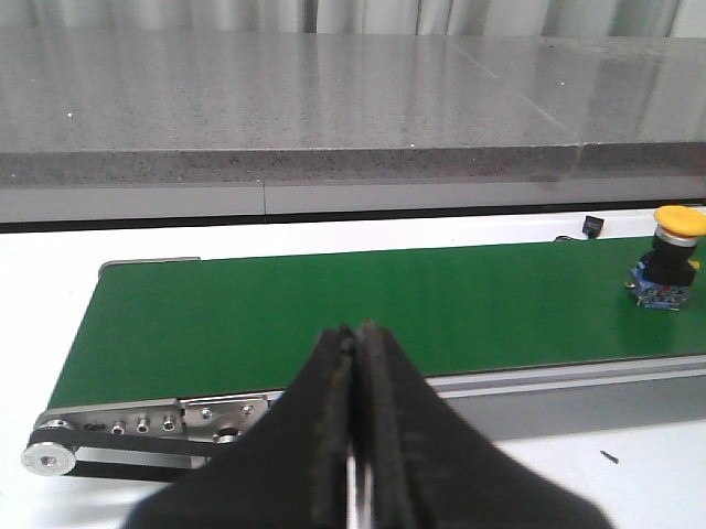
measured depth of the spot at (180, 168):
0.59m
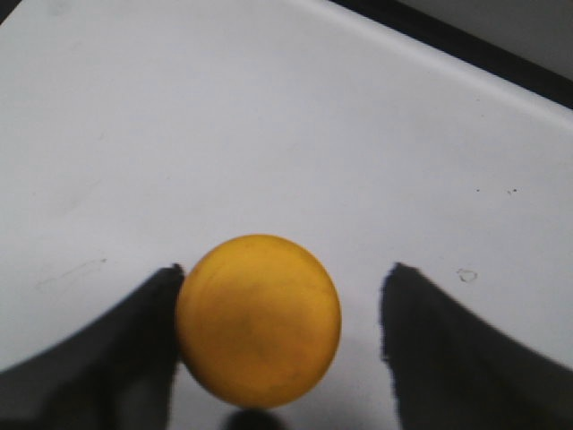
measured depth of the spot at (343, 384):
0.17m
